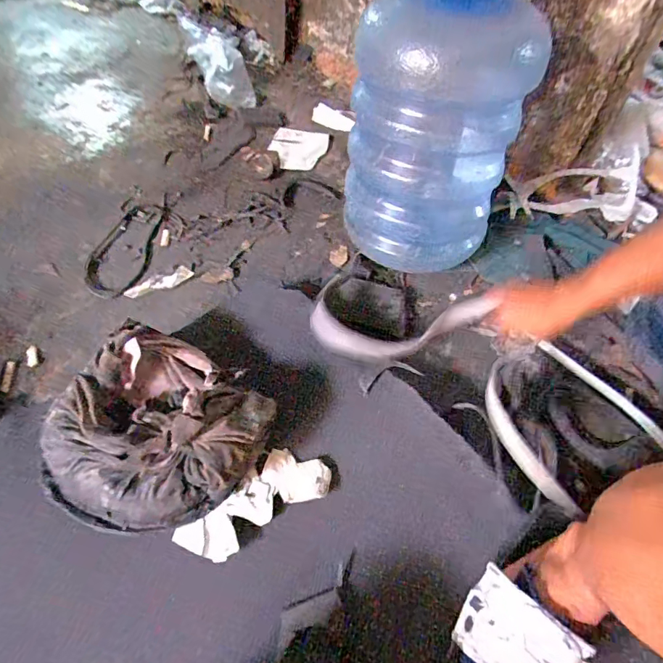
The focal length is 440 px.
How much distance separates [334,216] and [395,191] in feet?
0.812

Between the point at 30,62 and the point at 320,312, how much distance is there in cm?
123.6

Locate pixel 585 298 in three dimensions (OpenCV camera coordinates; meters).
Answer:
(0.283, -0.037, 0.492)

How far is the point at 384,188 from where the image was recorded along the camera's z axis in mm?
666

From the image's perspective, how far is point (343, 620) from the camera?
45.3 cm

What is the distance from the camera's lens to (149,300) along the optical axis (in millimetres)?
716

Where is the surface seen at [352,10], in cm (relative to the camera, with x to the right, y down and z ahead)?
(5.3, -82.2, 113.0)

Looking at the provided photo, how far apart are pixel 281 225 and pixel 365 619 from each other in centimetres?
65.9

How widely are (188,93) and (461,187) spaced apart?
87.8cm

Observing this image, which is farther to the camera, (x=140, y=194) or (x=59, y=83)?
(x=59, y=83)

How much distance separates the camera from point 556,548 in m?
0.444

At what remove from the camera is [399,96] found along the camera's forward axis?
55.2 cm

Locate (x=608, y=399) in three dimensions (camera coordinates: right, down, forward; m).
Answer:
(0.413, 0.101, 0.657)

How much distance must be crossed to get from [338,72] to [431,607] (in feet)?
4.221

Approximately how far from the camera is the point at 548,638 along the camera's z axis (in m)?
0.384

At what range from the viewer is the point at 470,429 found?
564 mm

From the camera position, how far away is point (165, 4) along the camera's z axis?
1502mm

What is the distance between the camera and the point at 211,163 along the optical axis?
1.000 meters

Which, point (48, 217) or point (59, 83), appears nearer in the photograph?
point (48, 217)

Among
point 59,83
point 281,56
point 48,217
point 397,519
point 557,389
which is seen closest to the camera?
point 397,519

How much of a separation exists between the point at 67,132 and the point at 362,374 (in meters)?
0.946

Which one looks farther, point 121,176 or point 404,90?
point 121,176

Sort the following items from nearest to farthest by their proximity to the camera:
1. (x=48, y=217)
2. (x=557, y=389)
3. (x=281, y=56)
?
(x=557, y=389) → (x=48, y=217) → (x=281, y=56)
